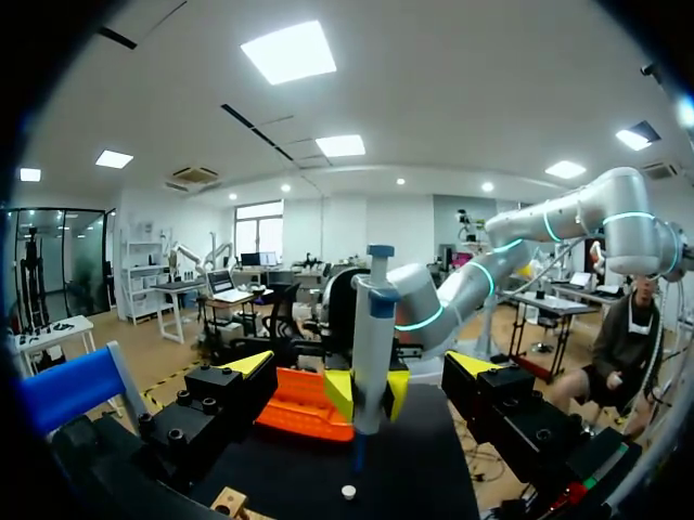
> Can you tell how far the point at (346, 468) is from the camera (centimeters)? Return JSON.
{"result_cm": 31.3}
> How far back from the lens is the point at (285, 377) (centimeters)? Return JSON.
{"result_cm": 53.8}
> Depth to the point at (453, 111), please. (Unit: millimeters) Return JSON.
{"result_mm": 1847}
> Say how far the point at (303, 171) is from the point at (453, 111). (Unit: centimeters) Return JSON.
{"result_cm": 267.6}
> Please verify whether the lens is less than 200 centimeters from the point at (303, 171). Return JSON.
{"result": false}
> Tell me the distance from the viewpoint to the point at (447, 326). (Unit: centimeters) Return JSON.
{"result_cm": 40.0}
